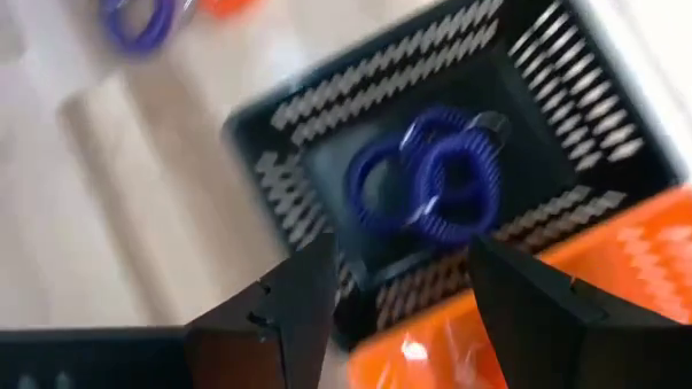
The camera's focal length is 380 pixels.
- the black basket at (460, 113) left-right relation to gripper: right
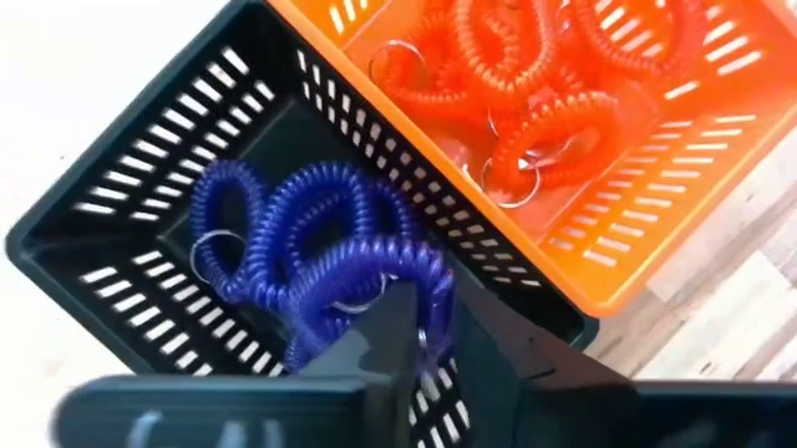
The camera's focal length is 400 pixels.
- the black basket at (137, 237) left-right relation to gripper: left
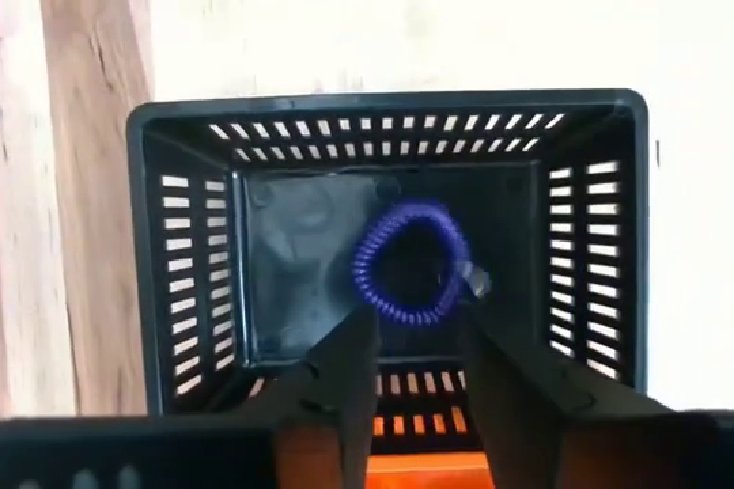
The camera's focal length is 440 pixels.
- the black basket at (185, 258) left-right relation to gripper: left
